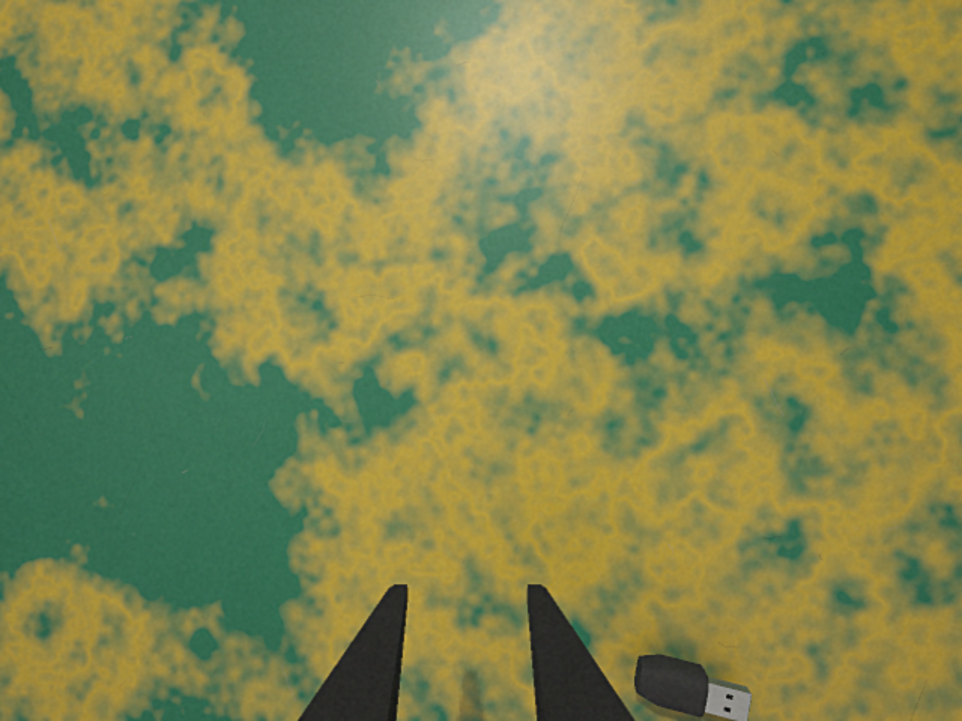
How far must the arm move sideways so the gripper is aligned with the spot at [734, 12] in cm? Just the number. Count right as positive.
Answer:
8.3
How much more must the gripper move forward for its fingers to be level with the spot at [734, 12] in cm? Just the number.
Answer:
12.3
Does the ray from the fingers go within 1 cm of the spot at [403, 460]? Yes or no?
Answer:
No.
How far is the plug displaced sideways from the gripper fingers in cm? Just the number. Positive means right.
Answer:
6.0
What's the horizontal offset of the spot at [387, 562] from the tool tip in this view in cm? Just the number. Use signs: + is right.
Answer:
-2.7
gripper pushed 3.1 cm where it points... still short of the plug? Yes or no?
Answer:
No.
